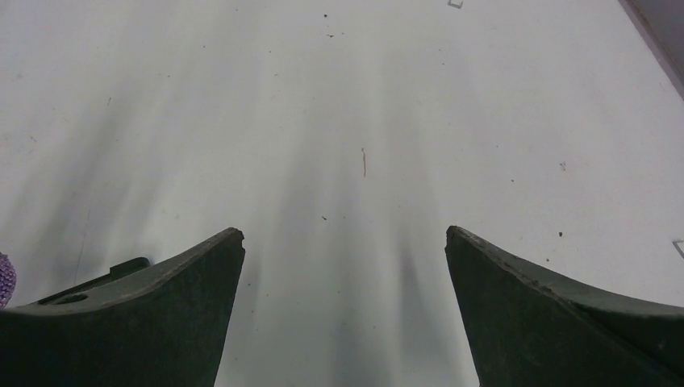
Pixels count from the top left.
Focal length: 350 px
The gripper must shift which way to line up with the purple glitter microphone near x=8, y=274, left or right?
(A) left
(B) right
(A)
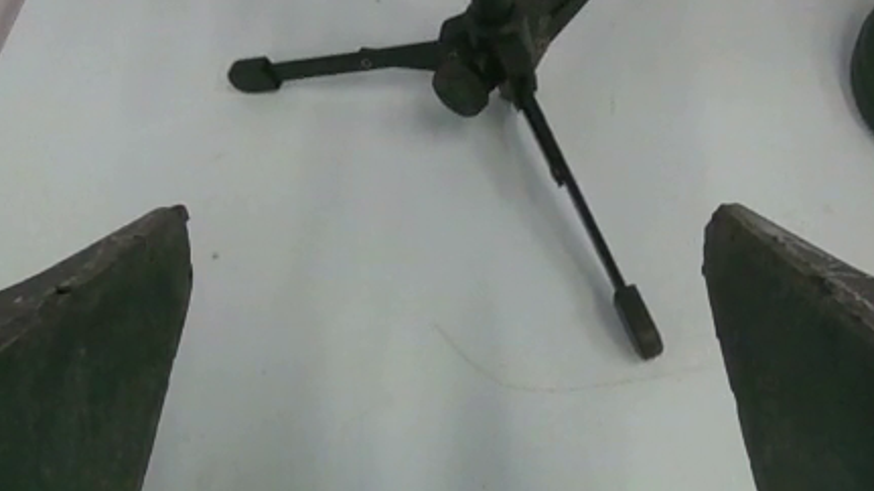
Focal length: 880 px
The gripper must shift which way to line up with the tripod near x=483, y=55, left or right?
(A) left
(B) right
(B)
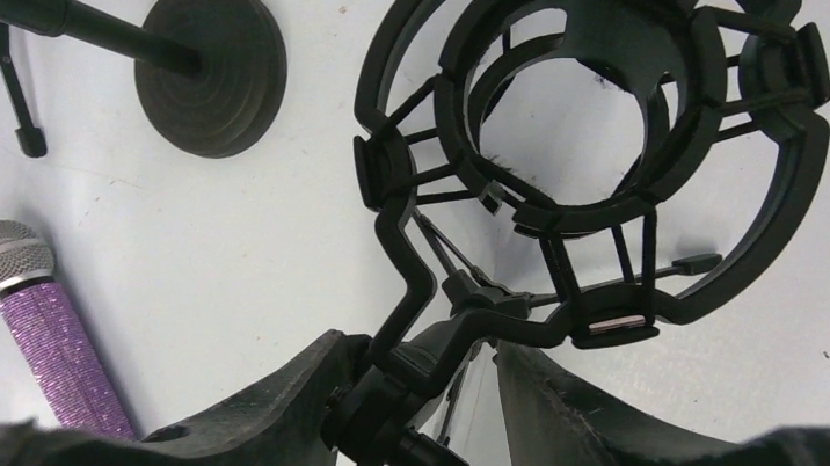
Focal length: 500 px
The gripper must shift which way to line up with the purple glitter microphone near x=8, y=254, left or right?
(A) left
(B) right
(A)
